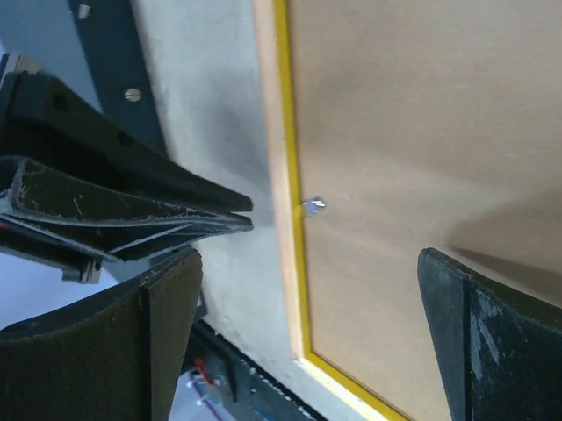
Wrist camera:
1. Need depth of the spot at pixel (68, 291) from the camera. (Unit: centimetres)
67.0 centimetres from the camera.
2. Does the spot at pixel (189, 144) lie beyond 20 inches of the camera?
No
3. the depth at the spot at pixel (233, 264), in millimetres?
That's 330 millimetres.
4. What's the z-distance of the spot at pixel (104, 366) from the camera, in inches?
Roughly 3.3 inches from the viewpoint.
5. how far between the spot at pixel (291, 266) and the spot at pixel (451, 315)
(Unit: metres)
0.131 metres or so.
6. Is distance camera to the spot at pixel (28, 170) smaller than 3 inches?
No
